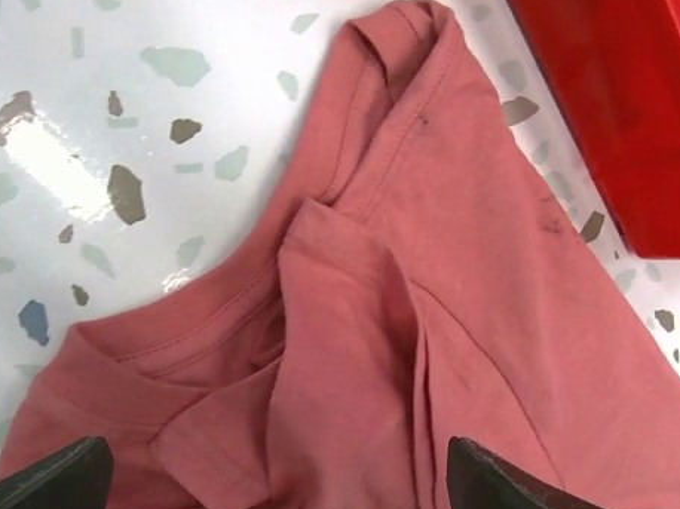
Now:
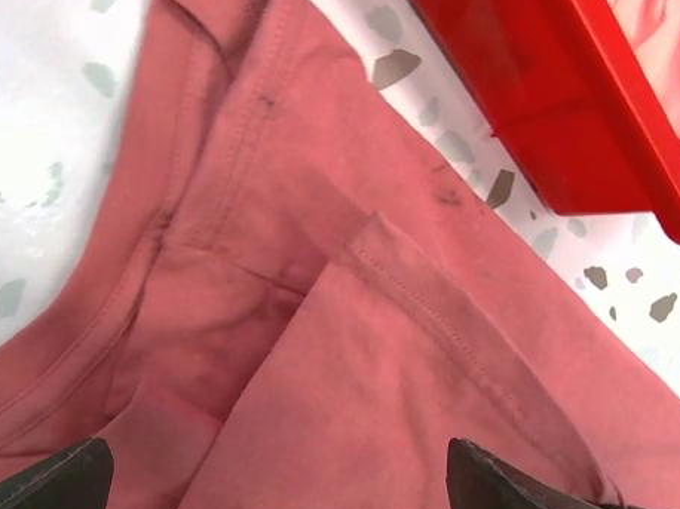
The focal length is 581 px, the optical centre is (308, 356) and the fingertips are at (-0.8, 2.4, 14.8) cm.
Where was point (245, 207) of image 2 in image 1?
[390, 205]
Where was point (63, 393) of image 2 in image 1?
[221, 338]
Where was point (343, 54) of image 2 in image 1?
[487, 92]
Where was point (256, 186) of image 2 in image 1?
[401, 189]
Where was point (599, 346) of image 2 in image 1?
[663, 381]
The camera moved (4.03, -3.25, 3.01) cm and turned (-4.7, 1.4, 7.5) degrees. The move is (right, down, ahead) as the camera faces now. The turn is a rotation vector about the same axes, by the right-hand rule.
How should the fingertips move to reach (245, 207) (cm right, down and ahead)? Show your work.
Match in image 1: (390, 205)
Lens distortion: small
With the camera's turn undone = (390, 205) rotated by (4.7, -1.4, -7.5) degrees = (354, 145)
Shift in x = 354 - 245 = 109 px
Pixels from centre = 354 - 308 = 46 px
Depth = (focal length × move right - pixels from centre × move ahead) / shift = (581 × 4.03 - 46 × 3.01) / 109 = (2341.43 - 138.46) / 109 = 2202.97 / 109 = 20.2 cm
Right of the camera = (x - centre x) × depth / focal length = (245 - 308) × 20.2 / 581 = -2.2 cm
Down from the camera = (y - centre y) × depth / focal length = (207 - 356) × 20.2 / 581 = -5.2 cm
From the fingertips = (right, down, depth) - fingertips = (-2.2, -5.2, 20.2) - (-0.8, 2.4, 14.8) = (-1.4, -7.6, 5.4) cm
Is that point where the fingertips would close? no
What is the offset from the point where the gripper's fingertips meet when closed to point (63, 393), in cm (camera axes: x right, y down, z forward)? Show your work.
Match in image 1: (221, 338)
Lens distortion: small
With the camera's turn undone = (221, 338) rotated by (4.7, -1.4, -7.5) degrees = (201, 303)
Shift in x = 201 - 63 = 138 px
Pixels from centre = 201 - 308 = -107 px
Depth = (focal length × move right - pixels from centre × move ahead) / shift = (581 × 4.03 - (-107) × 3.01) / 138 = (2341.43 - (-322.07)) / 138 = 2663.5 / 138 = 19.3 cm
Right of the camera = (x - centre x) × depth / focal length = (63 - 308) × 19.3 / 581 = -8.1 cm
Down from the camera = (y - centre y) × depth / focal length = (393 - 356) × 19.3 / 581 = 1.2 cm
From the fingertips = (right, down, depth) - fingertips = (-8.1, 1.2, 19.3) - (-0.8, 2.4, 14.8) = (-7.3, -1.2, 4.5) cm
Is that point where the fingertips would close? no
